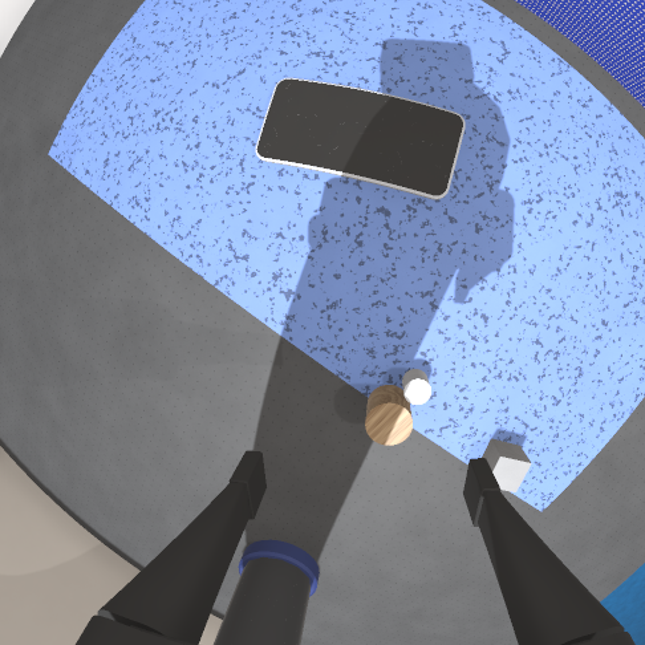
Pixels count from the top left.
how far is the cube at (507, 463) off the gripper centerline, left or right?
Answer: 11.4 cm to the right
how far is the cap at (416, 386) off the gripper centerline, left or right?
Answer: 3.5 cm to the right
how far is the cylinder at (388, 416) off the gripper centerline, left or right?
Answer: 1.4 cm to the right
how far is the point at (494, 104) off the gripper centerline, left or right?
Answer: 9.9 cm to the right
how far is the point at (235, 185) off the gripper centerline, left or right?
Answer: 10.6 cm to the left
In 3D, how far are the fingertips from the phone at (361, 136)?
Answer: 23.0 cm
